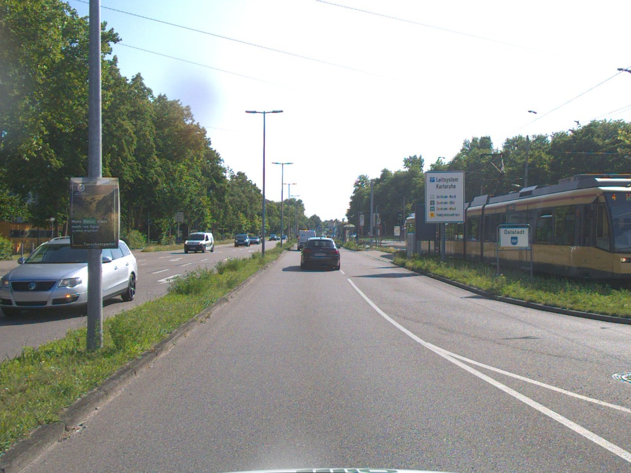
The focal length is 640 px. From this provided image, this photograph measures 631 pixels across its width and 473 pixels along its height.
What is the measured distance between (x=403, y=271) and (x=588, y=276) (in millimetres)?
8912

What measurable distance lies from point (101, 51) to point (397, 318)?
7.13 metres

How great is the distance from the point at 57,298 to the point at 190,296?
130 inches

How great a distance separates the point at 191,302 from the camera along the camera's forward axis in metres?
13.0

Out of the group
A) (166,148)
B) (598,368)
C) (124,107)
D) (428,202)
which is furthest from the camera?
(166,148)

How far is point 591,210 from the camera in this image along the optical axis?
20092 millimetres

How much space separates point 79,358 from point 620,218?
20.8m

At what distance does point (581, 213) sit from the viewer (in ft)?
67.6

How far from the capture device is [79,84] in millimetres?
33887

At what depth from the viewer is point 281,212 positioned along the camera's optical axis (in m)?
67.4

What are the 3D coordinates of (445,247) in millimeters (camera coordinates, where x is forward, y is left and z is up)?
(39489, -8040, -642)

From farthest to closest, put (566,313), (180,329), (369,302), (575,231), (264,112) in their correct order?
(264,112)
(575,231)
(369,302)
(566,313)
(180,329)

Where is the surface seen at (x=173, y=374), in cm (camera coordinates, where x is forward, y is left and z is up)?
(703, 156, -145)

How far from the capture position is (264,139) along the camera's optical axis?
39.3 m

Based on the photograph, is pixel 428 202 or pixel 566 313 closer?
pixel 566 313

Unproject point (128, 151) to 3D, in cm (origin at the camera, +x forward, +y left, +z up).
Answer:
(5375, 1579, 687)

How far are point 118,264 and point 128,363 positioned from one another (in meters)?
7.42

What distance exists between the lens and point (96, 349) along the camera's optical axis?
7592 millimetres

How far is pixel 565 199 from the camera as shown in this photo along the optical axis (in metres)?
21.5

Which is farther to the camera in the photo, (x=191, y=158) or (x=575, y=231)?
(x=191, y=158)

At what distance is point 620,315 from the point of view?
494 inches

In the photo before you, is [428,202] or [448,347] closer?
[448,347]

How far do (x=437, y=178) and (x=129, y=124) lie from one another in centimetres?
3140
